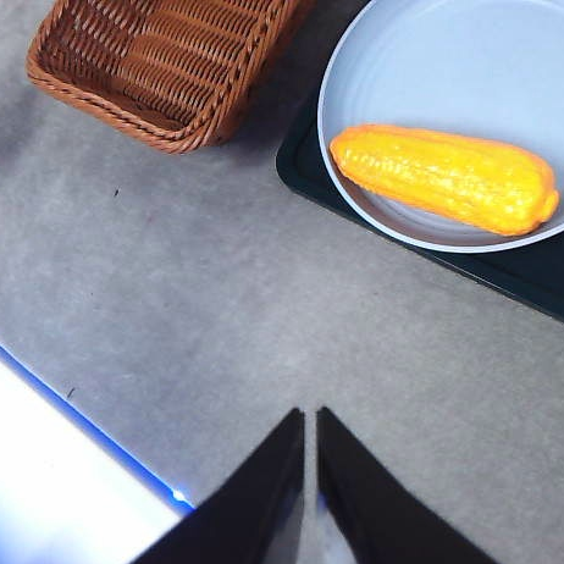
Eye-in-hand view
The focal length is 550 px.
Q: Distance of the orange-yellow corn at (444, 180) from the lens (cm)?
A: Looks like 30.1 centimeters.
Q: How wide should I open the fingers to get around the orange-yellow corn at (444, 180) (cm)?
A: About 4.5 centimeters.
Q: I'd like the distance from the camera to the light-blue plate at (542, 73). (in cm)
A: About 33.8 centimeters from the camera.
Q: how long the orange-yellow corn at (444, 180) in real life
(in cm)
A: Approximately 13.3 centimeters.
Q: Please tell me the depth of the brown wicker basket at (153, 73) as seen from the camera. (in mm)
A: Around 439 millimeters.
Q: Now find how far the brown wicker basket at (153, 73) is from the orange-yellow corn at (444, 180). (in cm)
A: About 26.6 centimeters.
